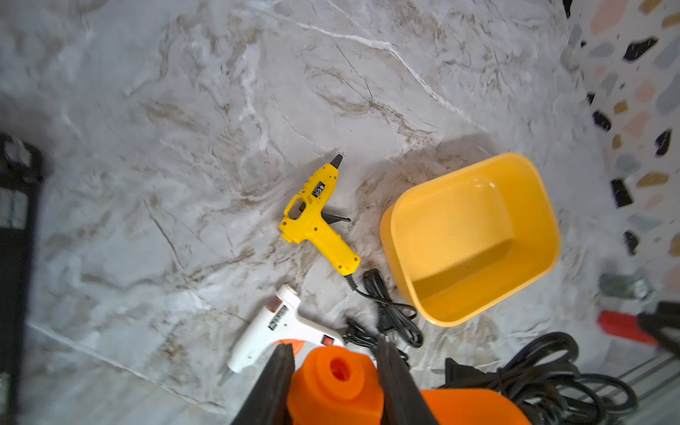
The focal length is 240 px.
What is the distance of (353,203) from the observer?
0.34m

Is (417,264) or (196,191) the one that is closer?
(196,191)

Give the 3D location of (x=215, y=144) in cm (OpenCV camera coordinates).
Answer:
(-15.6, -9.2, 30.8)

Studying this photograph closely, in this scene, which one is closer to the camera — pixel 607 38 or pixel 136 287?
pixel 136 287

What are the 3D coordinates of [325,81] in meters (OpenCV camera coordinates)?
(-0.015, -0.193, 0.351)

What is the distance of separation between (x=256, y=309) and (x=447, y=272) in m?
0.28

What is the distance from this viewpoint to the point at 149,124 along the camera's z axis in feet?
0.96

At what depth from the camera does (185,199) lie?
0.29 metres

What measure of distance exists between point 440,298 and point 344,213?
0.18 meters

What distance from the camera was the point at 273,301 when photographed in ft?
1.00

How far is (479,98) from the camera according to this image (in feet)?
1.35

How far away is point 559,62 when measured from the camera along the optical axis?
46.6cm

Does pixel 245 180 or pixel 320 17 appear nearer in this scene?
pixel 245 180

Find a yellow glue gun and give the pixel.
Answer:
(316, 217)

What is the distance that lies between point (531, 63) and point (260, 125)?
511 millimetres

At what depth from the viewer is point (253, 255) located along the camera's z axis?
0.30m

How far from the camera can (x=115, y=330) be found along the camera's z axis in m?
0.26

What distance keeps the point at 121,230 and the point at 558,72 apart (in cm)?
75.8
